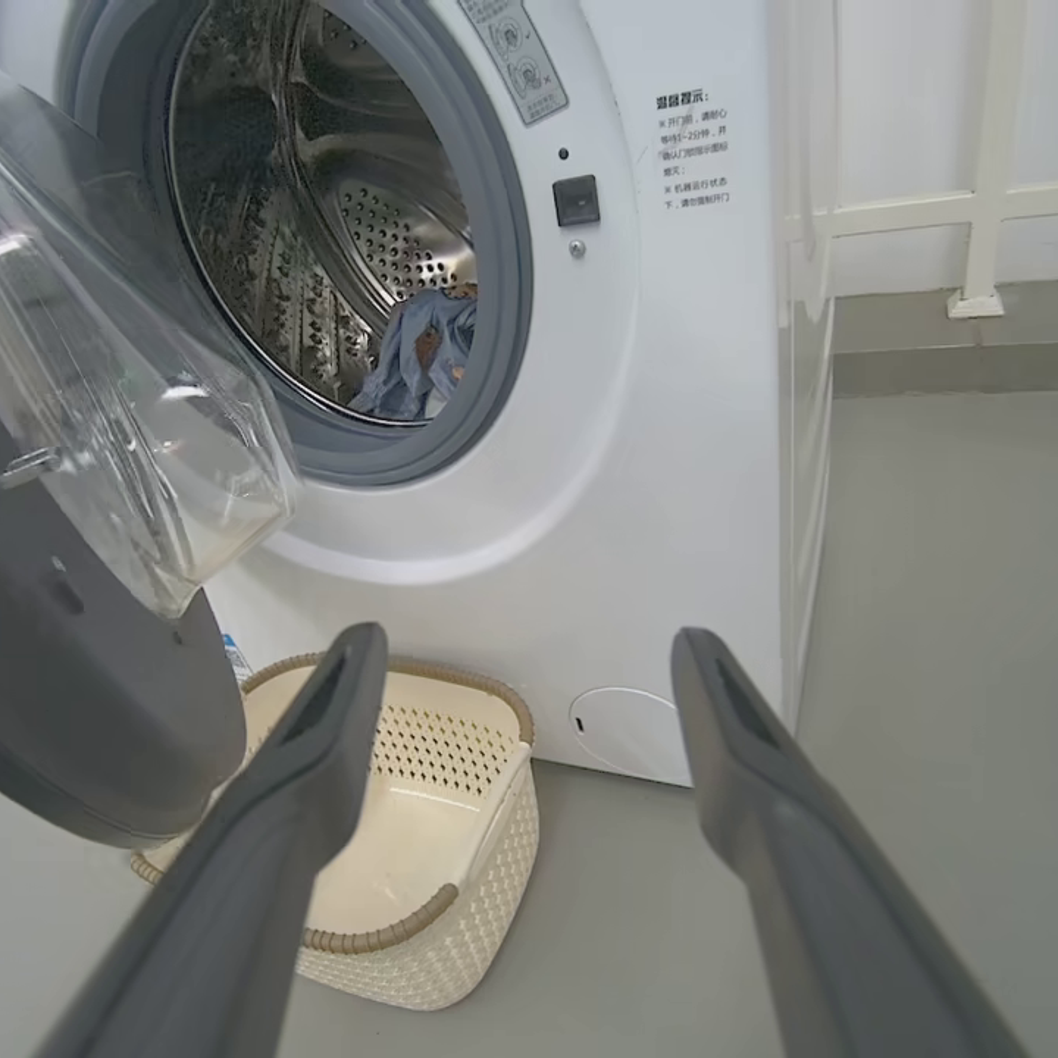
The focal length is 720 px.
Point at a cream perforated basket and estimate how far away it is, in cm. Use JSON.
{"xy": [438, 754], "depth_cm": 60.3}
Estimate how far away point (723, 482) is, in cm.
39.5
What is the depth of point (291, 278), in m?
0.71
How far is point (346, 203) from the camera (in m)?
0.73
